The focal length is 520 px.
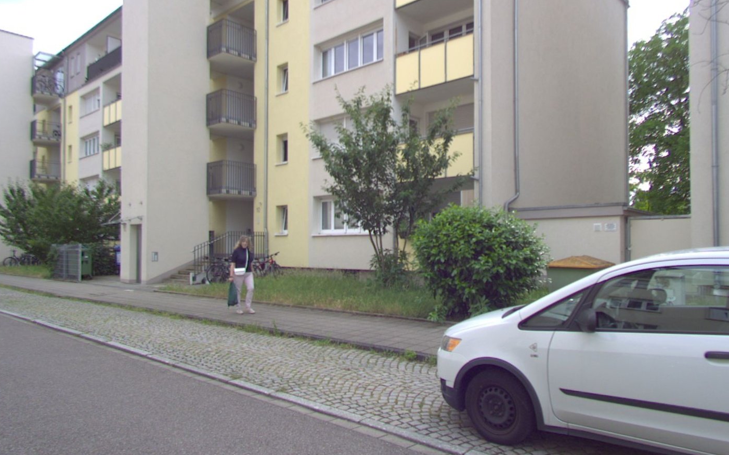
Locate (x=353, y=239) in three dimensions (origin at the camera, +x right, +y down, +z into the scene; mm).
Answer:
(-375, 414, 17679)

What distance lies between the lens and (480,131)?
14.3 meters

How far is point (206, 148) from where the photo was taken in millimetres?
21455

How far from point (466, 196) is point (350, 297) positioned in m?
5.30

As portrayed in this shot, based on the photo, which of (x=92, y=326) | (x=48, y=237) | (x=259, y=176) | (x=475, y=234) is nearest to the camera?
(x=475, y=234)

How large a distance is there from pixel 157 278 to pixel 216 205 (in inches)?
196

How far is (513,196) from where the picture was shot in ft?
49.2

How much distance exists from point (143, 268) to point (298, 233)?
5.89 m

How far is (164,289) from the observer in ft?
54.7

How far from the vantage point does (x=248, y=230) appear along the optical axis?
24060 mm

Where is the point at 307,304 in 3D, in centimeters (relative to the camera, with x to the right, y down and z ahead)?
(-129, 169, 1172)

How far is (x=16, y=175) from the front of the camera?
3742 cm

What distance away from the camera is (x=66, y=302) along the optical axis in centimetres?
1566

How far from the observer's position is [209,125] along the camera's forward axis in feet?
69.8

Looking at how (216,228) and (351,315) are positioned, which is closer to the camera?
(351,315)

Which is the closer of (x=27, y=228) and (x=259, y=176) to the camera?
(x=259, y=176)

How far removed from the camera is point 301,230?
1962 centimetres

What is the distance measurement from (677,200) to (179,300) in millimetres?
31562

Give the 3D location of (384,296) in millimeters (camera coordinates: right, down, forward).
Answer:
(449, 1489, 11459)

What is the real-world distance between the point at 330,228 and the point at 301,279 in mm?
3447

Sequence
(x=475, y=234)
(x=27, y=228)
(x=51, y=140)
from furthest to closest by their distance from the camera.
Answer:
(x=51, y=140), (x=27, y=228), (x=475, y=234)

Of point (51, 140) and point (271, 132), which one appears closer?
point (271, 132)

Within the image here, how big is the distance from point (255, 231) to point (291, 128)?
6.21 meters
